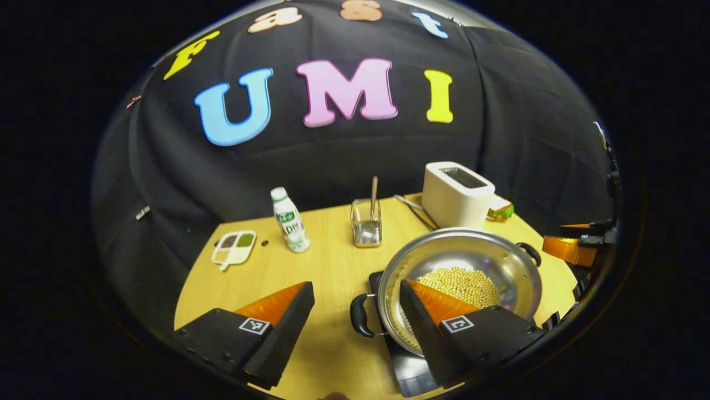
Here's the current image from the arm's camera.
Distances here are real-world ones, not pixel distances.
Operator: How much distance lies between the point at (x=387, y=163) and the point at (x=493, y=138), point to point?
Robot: Just about 634mm.
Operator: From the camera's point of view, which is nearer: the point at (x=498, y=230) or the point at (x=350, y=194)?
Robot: The point at (x=498, y=230) is the nearer one.
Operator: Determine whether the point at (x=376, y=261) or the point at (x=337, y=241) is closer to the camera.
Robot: The point at (x=376, y=261), I think.
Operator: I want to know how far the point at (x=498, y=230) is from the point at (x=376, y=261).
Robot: That's roughly 354mm.
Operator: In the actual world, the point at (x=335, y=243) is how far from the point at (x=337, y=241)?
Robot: ~9mm
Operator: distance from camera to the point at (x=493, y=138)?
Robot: The camera is 663mm from the point at (x=493, y=138).
